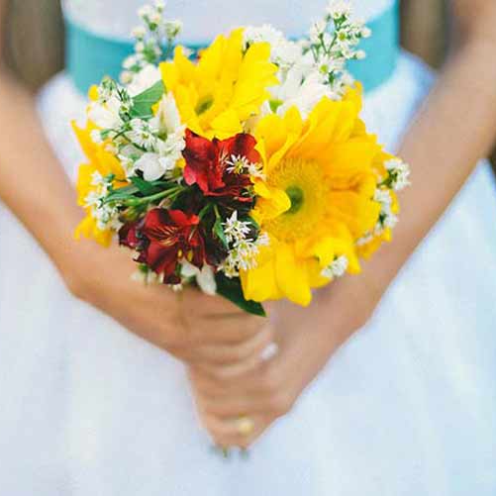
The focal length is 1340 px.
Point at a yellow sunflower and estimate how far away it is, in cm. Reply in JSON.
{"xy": [312, 196], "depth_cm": 74.9}
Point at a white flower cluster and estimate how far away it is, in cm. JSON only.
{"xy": [138, 133], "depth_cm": 72.1}
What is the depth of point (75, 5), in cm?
96.8
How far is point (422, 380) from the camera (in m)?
0.958
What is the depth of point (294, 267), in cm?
75.4
